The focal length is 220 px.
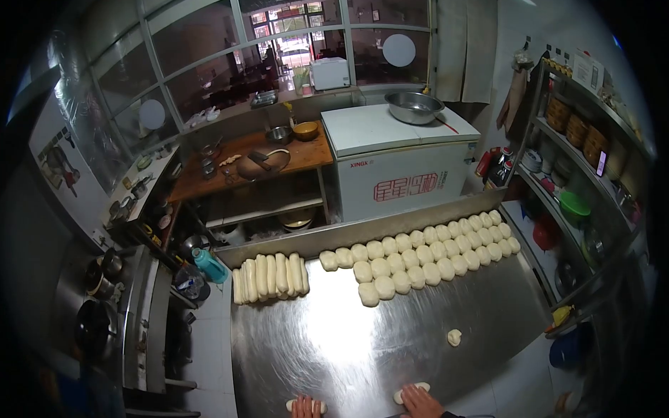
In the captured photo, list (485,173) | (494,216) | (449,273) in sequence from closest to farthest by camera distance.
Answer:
(449,273), (494,216), (485,173)

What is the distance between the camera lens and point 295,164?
1270 millimetres

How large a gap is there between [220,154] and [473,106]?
253.5 cm

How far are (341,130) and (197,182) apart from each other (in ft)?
3.475

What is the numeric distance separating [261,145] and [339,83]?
29.59 inches

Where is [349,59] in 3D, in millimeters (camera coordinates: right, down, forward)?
(122, -1118, 1360)

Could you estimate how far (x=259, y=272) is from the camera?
66.3 centimetres

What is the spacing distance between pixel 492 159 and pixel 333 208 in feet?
6.172

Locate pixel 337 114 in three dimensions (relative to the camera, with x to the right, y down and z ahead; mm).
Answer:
(27, -659, 1431)

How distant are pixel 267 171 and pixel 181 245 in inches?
47.61

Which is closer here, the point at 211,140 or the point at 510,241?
the point at 510,241

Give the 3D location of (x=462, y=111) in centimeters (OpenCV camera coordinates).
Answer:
(142.3, -108.8, 195.4)

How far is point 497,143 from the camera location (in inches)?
76.42

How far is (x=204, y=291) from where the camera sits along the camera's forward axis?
1.453 meters

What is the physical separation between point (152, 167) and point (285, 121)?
121.1 cm

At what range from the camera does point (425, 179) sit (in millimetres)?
1517

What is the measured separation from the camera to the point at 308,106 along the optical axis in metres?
1.523

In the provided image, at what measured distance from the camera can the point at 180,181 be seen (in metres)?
1.420

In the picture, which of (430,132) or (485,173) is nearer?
(430,132)

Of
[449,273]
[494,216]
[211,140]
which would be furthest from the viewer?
[211,140]

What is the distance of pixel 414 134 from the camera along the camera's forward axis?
4.130ft

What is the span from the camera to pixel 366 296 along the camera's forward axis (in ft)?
2.050

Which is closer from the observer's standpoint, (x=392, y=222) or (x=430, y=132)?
(x=392, y=222)
